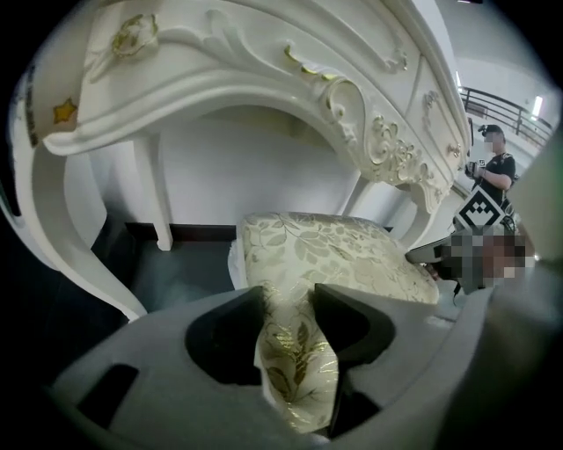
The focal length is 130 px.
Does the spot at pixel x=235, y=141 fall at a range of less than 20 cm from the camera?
No
